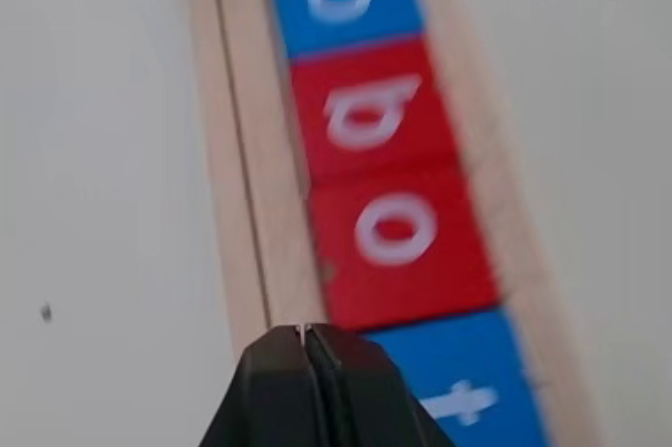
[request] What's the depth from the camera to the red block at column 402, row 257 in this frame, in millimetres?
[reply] 138 mm
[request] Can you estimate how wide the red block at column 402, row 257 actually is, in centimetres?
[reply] 3.2 cm
